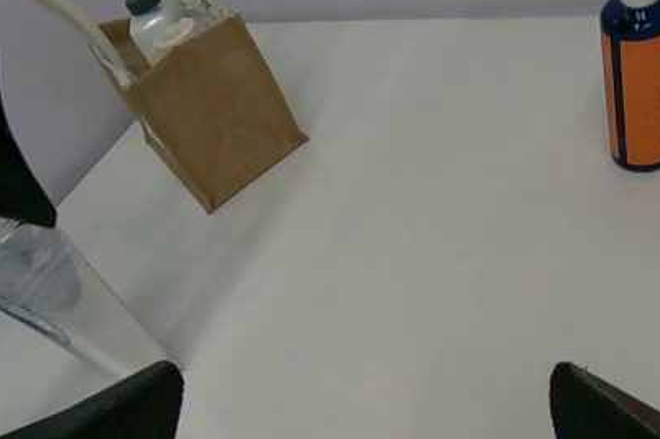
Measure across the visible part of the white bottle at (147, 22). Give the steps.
True size ≈ 5.0 cm
Opposite edges: (132, 39), (165, 4)
Size in pixels = √((165 − 132)² + (39 − 4)²) = 48 px
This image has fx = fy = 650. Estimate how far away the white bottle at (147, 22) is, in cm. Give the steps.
Depth = focal length × true size ÷ size in pixels = 650 × 5.0 ÷ 48 = 67.7 cm
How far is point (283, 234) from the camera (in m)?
0.636
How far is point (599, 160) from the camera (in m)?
0.551
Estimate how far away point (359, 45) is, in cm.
80.1
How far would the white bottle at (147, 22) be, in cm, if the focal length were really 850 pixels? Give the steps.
Depth = focal length × true size ÷ size in pixels = 850 × 5.0 ÷ 48 = 88.5 cm
